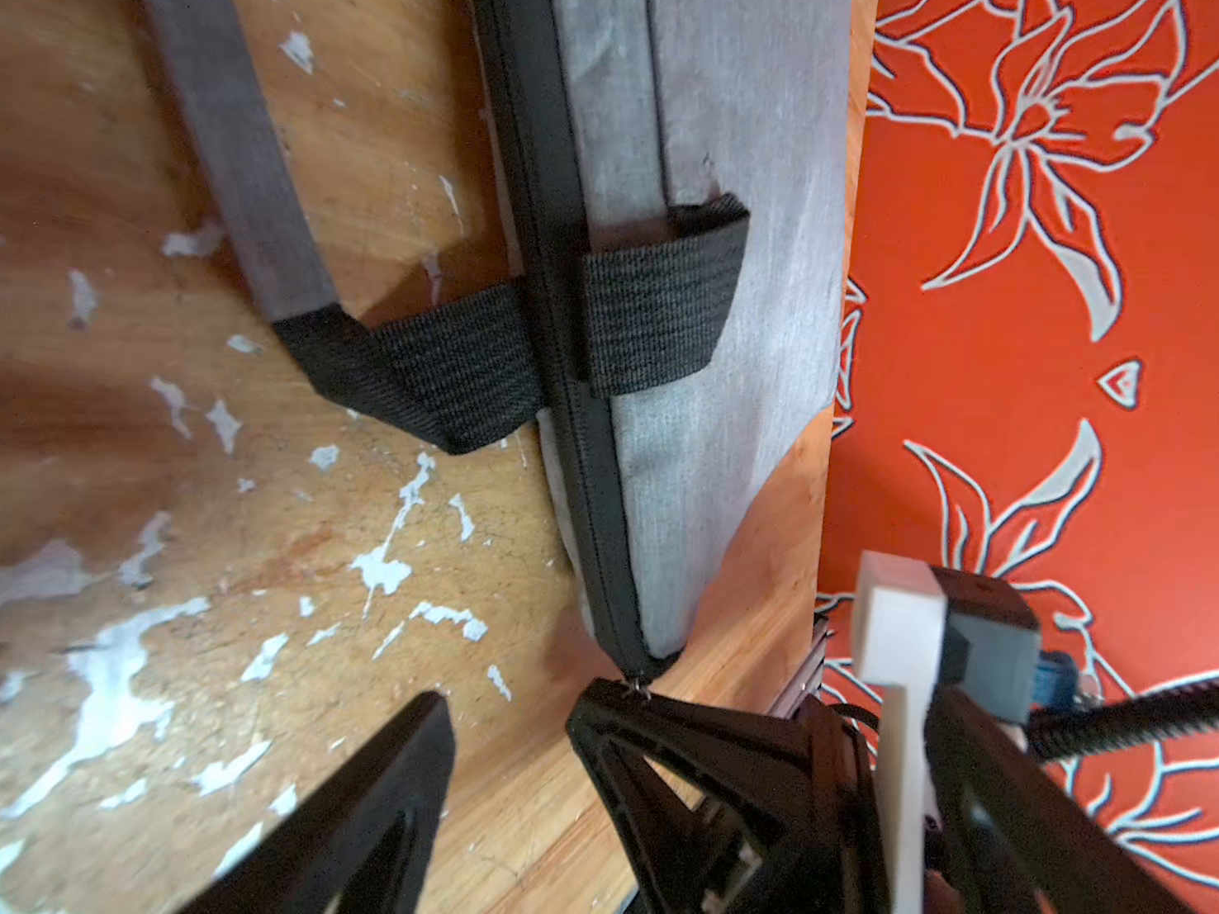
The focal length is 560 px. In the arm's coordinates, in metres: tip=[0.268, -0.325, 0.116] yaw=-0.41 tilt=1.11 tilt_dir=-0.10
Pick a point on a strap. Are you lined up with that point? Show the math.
Strap: at (659, 292)
Spot straight below the gripper: (336, 584)
Offset right in the picture ~ 0.061 m
Offset up in the picture ~ 0.066 m
Picture right, in the arm's axes = (cos(yaw), sin(yaw)) = (cos(-0.41), sin(-0.41)) = (0.917, -0.399)
Picture up, in the arm's axes = (-sin(yaw), cos(yaw)) = (0.399, 0.917)
Move = offset right * picture right + offset up * picture up = 0.061 * (0.917, -0.399) + 0.066 * (0.399, 0.917) = (0.082, 0.036) m
New position = tip + move = (0.268, -0.325) + (0.082, 0.036) = (0.350, -0.289) m
Length of the move = sqrt(0.082**2 + 0.036**2) = 0.090 m
Lined up (within 0.02 m)? 0.090 >= 0.02, so no
